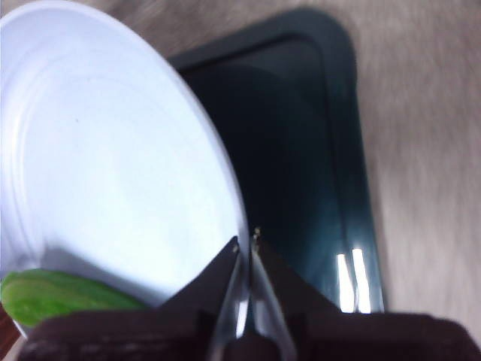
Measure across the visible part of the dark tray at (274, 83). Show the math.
Actual span ≈ 14.6 cm
Edge pixels: (249, 28), (382, 306)
Apparent span = √((382 - 249)² + (306 - 28)²) = 308 px
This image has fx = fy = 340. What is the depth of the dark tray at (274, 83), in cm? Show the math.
Depth = focal length · actual span / apparent span = 340 · 14.6 / 308 = 16.1 cm
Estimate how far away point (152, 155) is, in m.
0.157
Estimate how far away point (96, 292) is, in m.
0.189
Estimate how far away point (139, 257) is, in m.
0.181
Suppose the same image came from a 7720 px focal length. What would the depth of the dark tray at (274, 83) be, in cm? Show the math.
Depth = focal length · actual span / apparent span = 7720 · 14.6 / 308 = 365.9 cm
